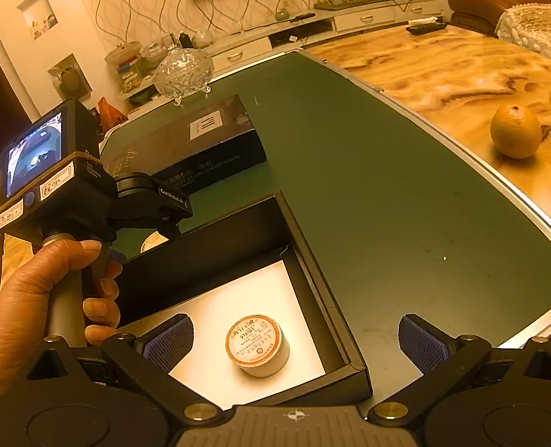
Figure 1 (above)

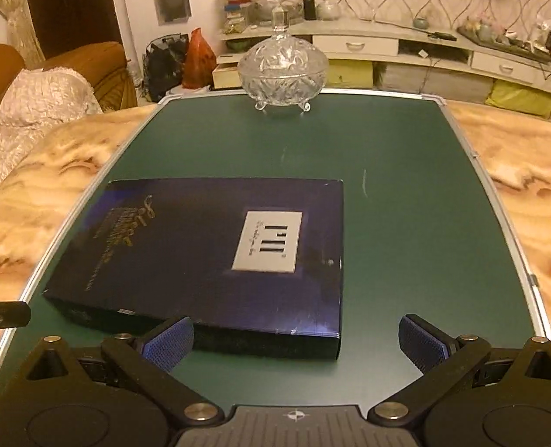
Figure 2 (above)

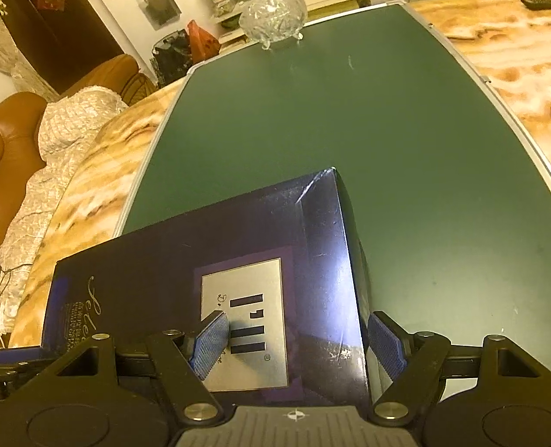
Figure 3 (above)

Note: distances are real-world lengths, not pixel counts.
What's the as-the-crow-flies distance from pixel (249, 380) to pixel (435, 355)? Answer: Approximately 8.4 cm.
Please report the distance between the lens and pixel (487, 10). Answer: Pixel (487, 10) sits about 50.3 cm away.
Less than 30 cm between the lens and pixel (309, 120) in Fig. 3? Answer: no
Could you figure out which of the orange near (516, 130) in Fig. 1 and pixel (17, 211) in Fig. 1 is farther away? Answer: Probably the orange near (516, 130) in Fig. 1.
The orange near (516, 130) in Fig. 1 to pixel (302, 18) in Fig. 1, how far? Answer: Just about 198.0 cm.
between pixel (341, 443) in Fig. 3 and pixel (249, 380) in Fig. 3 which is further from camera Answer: Pixel (249, 380) in Fig. 3, it's more distant.
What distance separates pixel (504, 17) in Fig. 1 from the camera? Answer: 94.4 cm from the camera.
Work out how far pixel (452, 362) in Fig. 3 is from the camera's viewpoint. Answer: Approximately 7.7 cm.
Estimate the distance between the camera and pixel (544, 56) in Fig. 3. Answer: About 35.7 cm.
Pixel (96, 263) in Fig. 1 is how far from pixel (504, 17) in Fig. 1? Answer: Estimated: 162.9 cm.
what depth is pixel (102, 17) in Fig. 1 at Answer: The depth is 167.4 cm.
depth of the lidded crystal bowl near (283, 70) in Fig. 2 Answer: Looks like 46.5 cm.
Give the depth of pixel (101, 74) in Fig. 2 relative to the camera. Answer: About 120.1 cm.
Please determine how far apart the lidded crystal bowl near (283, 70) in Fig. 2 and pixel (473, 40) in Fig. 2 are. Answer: It's about 169.9 cm.
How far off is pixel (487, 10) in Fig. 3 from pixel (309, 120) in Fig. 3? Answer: They're about 55.2 cm apart.
